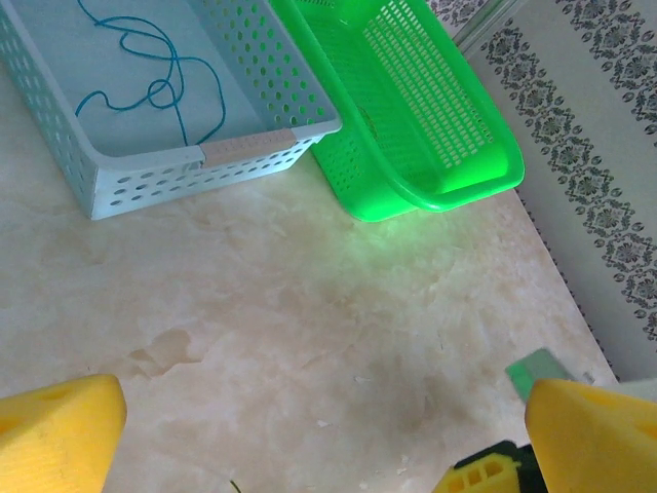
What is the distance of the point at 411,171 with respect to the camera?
0.509 m

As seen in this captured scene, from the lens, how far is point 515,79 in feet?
2.365

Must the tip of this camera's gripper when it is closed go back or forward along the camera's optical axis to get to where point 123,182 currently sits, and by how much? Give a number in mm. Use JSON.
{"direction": "forward", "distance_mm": 154}

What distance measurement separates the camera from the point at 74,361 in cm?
23.9

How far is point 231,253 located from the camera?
32.8 cm

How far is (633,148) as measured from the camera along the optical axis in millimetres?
595

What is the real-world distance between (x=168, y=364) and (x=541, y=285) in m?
0.516

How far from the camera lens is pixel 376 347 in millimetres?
366

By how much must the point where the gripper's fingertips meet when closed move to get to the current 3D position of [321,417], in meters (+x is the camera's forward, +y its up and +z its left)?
(0.215, -0.094, 0.001)

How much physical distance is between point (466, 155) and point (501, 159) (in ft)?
0.156

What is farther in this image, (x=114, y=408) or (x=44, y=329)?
(x=44, y=329)

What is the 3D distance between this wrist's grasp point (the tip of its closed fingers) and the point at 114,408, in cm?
4.8

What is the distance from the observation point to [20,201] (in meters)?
0.261

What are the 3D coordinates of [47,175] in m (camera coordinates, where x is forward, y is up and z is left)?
(0.277, 0.052, 0.190)

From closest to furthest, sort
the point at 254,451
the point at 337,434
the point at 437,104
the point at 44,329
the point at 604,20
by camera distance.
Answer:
the point at 44,329 < the point at 254,451 < the point at 337,434 < the point at 437,104 < the point at 604,20

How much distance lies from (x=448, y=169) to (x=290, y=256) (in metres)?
0.285

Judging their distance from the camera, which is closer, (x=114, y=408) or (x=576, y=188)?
(x=114, y=408)

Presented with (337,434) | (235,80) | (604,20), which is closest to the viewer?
(337,434)

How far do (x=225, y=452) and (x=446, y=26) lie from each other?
2.568ft

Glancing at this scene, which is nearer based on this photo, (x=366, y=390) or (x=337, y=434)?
(x=337, y=434)

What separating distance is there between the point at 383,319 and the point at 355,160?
15.1cm

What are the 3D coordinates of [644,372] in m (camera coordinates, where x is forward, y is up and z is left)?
(0.606, -0.186, -0.489)

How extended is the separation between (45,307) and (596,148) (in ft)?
2.441

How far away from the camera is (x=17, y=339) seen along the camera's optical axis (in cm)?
22.9

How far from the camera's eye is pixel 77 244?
0.881 feet

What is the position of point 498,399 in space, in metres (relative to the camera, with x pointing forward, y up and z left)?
(0.421, -0.157, -0.186)

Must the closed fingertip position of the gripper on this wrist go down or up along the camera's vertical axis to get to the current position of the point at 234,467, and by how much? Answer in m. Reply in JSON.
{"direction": "down", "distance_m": 0.107}
